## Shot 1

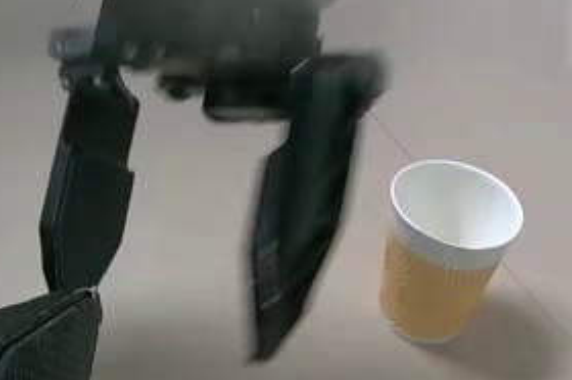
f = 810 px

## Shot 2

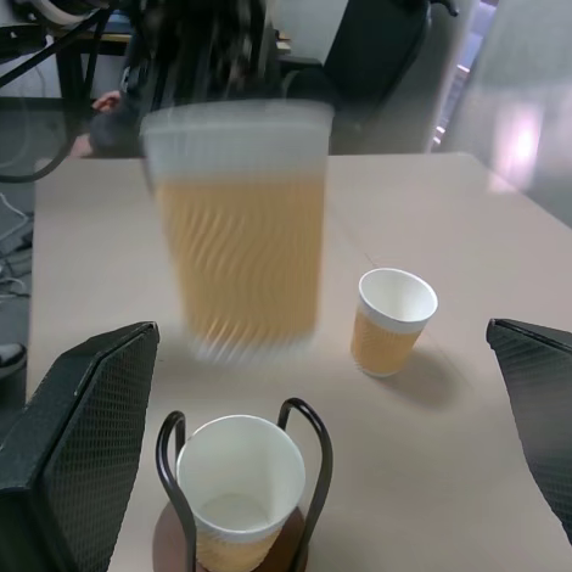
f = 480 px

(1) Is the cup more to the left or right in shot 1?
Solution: right
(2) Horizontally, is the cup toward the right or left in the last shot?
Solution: right
